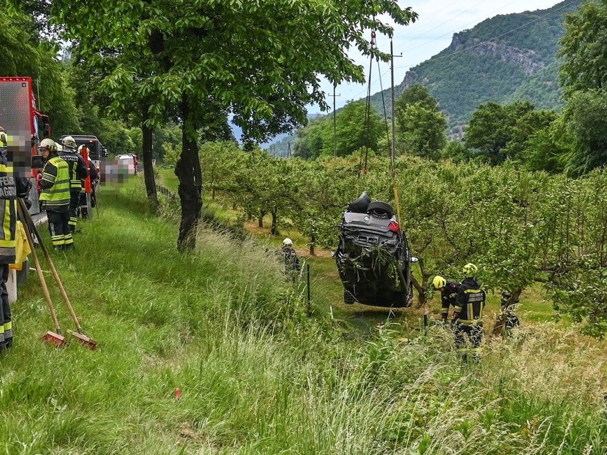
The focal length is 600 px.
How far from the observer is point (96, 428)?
3.55m

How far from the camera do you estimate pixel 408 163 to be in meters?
39.3

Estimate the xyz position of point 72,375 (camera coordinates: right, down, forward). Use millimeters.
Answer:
(-1643, 1054, 4238)

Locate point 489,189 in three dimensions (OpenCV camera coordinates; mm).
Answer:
(3902, -805, 12851)

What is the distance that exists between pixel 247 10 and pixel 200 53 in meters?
1.23

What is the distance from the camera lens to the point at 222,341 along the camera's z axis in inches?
227

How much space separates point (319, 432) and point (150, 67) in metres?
6.59

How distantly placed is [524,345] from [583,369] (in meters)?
0.66

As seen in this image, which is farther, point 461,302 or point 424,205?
point 424,205

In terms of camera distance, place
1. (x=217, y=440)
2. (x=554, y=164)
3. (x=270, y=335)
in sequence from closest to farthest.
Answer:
(x=217, y=440), (x=270, y=335), (x=554, y=164)

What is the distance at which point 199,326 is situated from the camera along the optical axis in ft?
22.3

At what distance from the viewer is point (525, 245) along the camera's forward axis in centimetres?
904

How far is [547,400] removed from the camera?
17.5 feet

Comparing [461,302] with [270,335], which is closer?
[270,335]

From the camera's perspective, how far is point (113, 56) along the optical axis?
11.6 metres

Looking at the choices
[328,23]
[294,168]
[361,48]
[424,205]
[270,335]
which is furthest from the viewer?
[294,168]

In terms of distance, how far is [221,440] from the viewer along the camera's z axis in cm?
395

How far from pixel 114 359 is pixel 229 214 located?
2275cm

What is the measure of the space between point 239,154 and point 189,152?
22.7m

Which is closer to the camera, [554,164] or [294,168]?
[294,168]

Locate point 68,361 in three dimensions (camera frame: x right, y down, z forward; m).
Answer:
(-1.79, 1.02, 4.54)

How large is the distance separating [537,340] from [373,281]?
219 inches

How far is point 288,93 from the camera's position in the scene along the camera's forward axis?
900 cm
